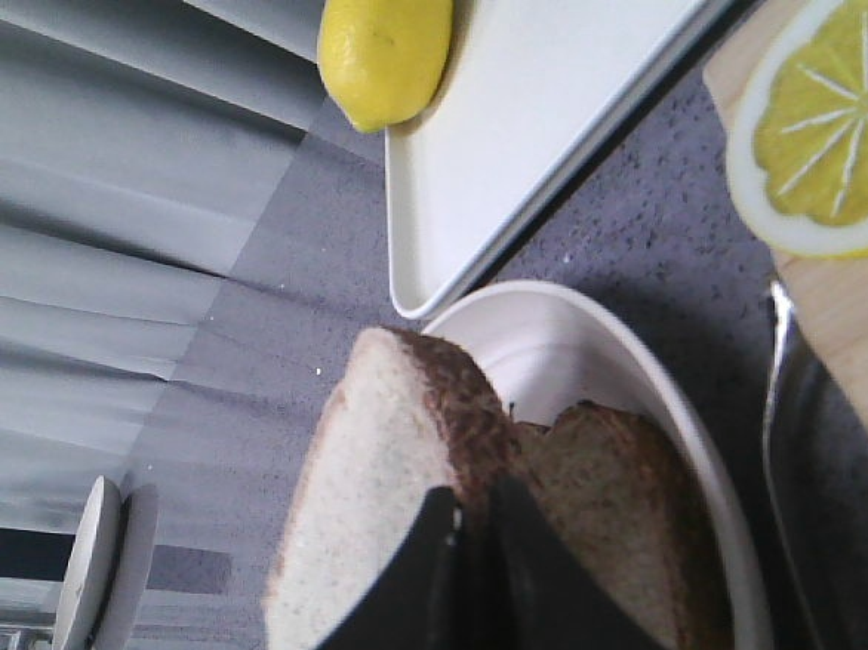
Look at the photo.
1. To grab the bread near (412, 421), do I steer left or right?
Left
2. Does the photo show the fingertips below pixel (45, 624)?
No
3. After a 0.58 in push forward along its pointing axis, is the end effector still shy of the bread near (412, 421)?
Yes
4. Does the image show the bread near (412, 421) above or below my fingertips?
Above
